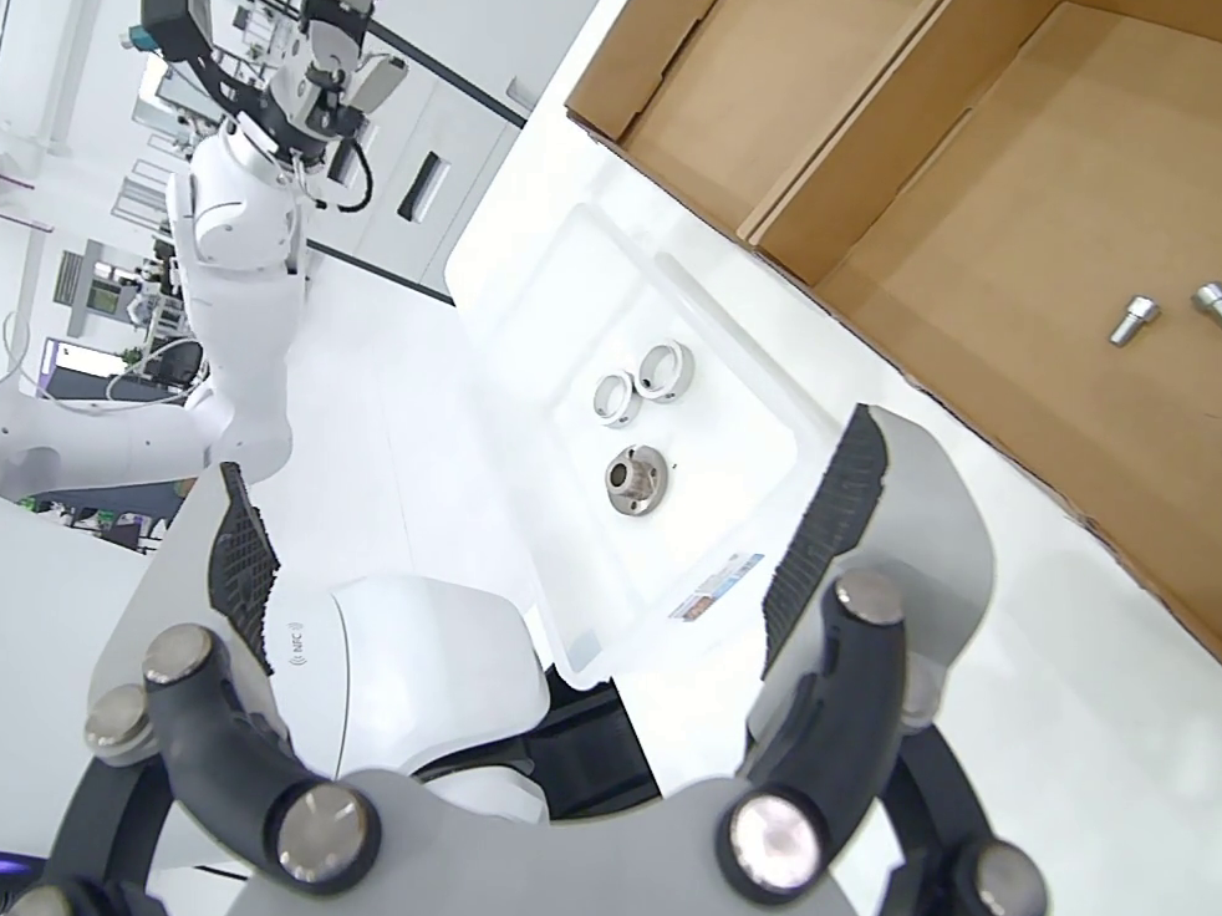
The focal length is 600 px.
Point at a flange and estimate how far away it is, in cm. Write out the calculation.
Location: (635, 474)
Edges: (606, 488), (668, 475)
Size in the image = sqrt((668 - 606)^2 + (488 - 475)^2) = 63 px
Physical size: about 4.9 cm
Depth = focal length * physical size / size in the image = 600 * 4.9 / 63 = 46.7 cm
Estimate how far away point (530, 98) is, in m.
1.01
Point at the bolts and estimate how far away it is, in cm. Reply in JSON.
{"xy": [1135, 316], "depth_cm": 23.9}
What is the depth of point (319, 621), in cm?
48.7
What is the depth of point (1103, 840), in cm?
21.2
